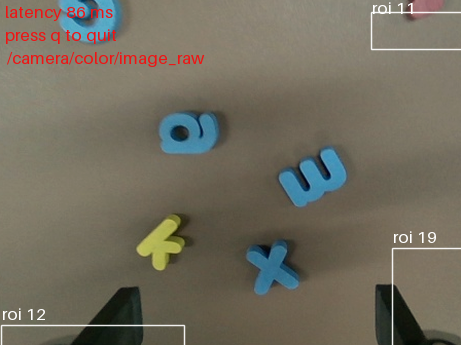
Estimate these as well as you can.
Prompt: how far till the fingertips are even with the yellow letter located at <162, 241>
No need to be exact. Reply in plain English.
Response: Estimated 9 cm.

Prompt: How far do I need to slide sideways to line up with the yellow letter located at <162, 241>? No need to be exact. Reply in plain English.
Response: Roughly 7 cm left.

